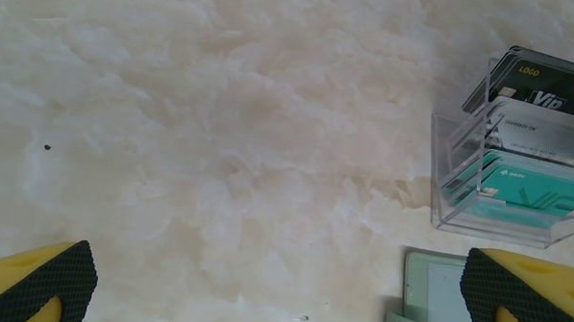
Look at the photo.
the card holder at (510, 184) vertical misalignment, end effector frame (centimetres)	7.9 down
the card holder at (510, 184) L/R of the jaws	right
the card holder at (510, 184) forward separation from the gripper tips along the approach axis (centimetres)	15.0
